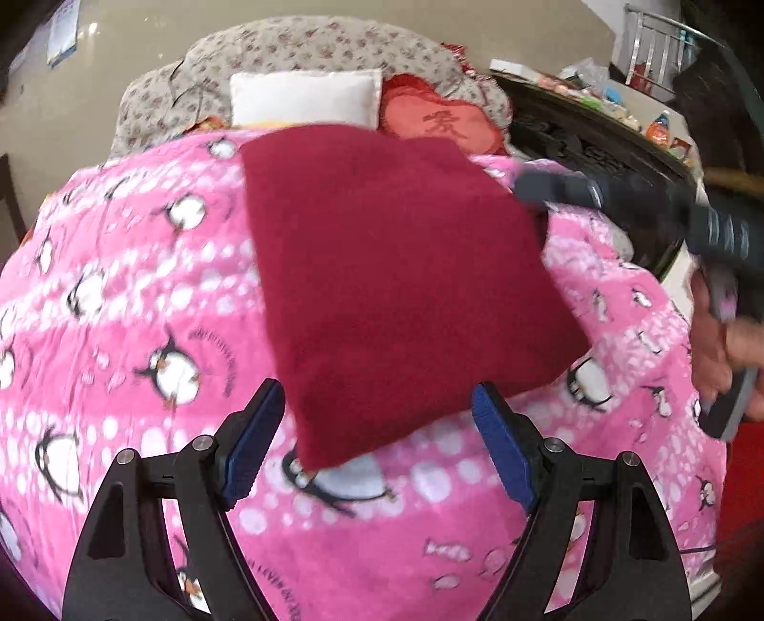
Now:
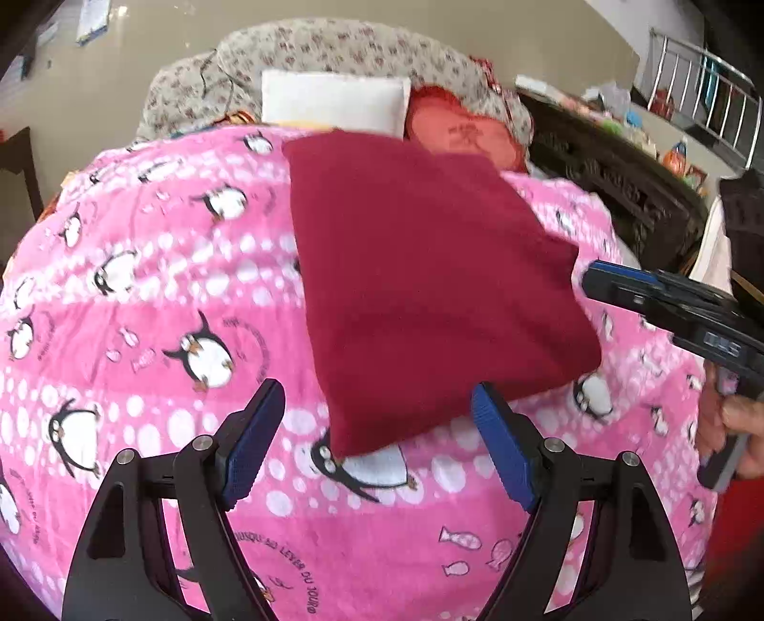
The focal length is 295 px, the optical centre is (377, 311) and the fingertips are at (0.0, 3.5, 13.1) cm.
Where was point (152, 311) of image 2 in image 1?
[121, 330]
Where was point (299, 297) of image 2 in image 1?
[261, 303]
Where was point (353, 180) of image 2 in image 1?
[307, 177]
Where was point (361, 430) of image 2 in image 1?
[334, 440]
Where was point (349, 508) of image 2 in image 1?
[324, 524]
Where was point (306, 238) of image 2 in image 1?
[263, 241]
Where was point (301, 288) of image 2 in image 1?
[262, 294]
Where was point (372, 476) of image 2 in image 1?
[347, 488]
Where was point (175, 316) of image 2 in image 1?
[142, 333]
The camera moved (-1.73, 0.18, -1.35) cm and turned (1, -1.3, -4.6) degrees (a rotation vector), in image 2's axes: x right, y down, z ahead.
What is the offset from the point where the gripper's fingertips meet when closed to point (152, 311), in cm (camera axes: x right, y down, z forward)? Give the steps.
Same point in image 1: (121, 330)
Lens distortion: too large to triangulate
Depth by eye ≈ 17.2 cm
Right of the camera ≈ -16.7 cm
Down from the camera ≈ -0.1 cm
From the fingertips = (right, down, depth) - fingertips = (-16.7, -0.1, 17.2) - (0.0, 3.5, 13.1) = (-16.7, -3.6, 4.1) cm
Between the fingers? no
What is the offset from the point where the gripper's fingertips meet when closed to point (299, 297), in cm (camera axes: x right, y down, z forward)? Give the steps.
Same point in image 1: (261, 303)
Lens distortion: too large to triangulate
Depth by eye ≈ 20.9 cm
Right of the camera ≈ -5.7 cm
Down from the camera ≈ -1.1 cm
From the fingertips = (right, down, depth) - fingertips = (-5.7, -1.1, 20.9) - (0.0, 3.5, 13.1) = (-5.7, -4.6, 7.8) cm
Between the fingers? no
